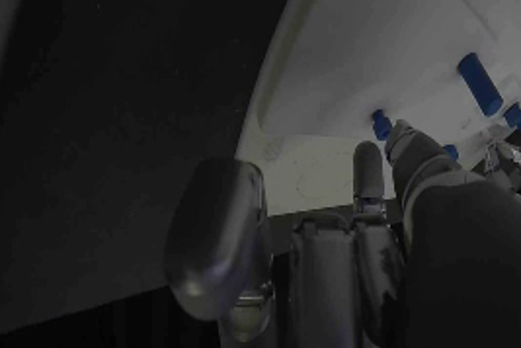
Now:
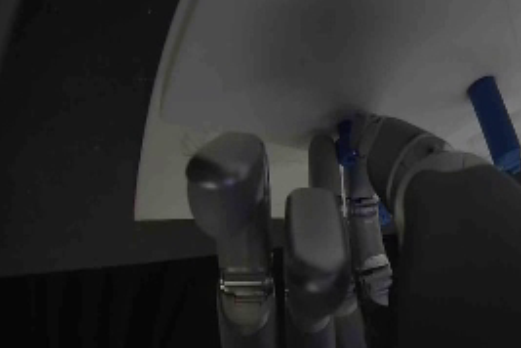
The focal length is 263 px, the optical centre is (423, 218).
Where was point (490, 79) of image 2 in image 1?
[473, 55]
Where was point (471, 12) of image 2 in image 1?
[443, 18]
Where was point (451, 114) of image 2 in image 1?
[451, 90]
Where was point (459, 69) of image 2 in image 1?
[447, 55]
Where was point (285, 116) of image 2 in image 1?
[338, 114]
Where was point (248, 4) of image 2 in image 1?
[314, 51]
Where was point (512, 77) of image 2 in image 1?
[491, 48]
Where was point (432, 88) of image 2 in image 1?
[431, 74]
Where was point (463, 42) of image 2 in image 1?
[444, 37]
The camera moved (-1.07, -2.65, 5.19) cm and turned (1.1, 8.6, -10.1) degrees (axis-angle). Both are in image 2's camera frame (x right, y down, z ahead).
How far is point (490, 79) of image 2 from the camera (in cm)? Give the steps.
Match in image 1: (473, 55)
Lens distortion: too large to triangulate
Depth by eye ~ 12.7 cm
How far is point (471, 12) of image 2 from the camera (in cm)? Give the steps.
Match in image 1: (443, 18)
Lens distortion: too large to triangulate
Depth by eye ~ 8.6 cm
